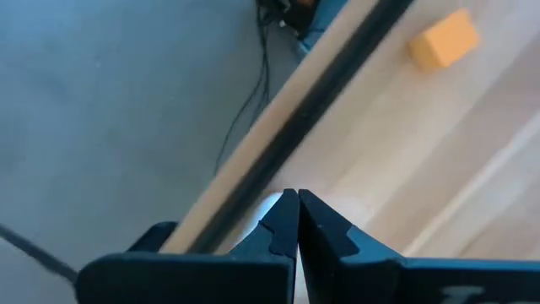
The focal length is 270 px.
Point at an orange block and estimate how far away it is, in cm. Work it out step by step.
Location: (443, 40)
Opposite edges: (433, 25), (457, 60)
Span in pixels = sqrt((457 - 433)^2 + (60 - 25)^2) = 42 px
Actual span ≈ 3.1 cm
Depth = focal length * actual span / span in pixels = 270 * 3.1 / 42 = 19.9 cm
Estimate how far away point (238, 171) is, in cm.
23.5
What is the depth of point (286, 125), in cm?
22.7
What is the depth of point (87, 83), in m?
1.06
